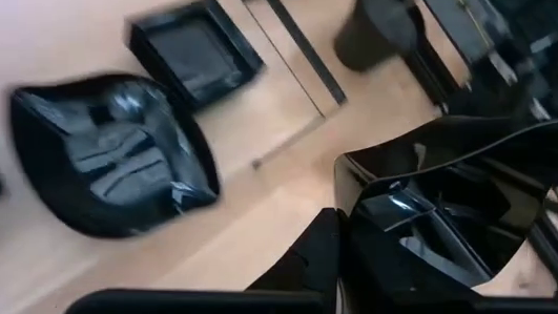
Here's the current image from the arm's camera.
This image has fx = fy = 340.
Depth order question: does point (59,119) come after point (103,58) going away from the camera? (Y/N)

N

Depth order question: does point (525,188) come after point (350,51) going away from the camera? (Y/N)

N

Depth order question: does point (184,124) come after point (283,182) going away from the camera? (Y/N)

N

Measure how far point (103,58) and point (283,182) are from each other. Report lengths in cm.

25.7

